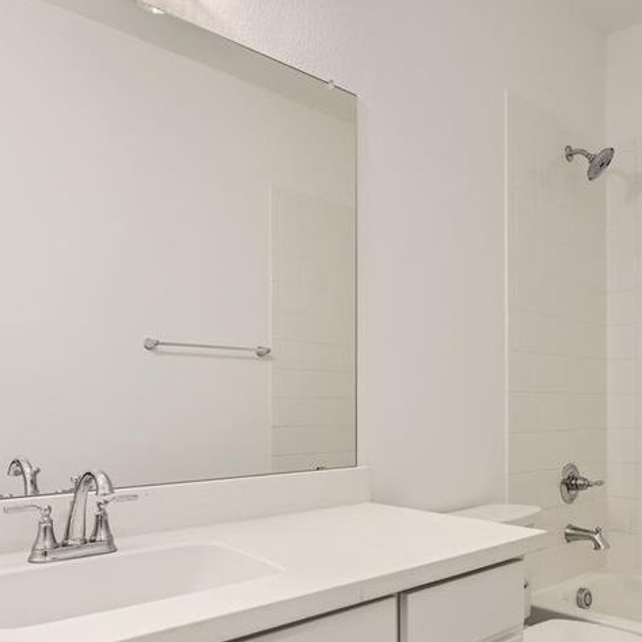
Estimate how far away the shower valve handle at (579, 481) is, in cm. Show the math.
Opposite edges: (563, 502), (602, 479)
Physical size ≈ 16.6 cm
Size in the image = √((602 − 563)² + (502 − 479)²) = 45 px
Focal length ≈ 650 px
Depth = focal length × physical size / size in the image = 650 × 16.6 / 45 = 239.8 cm
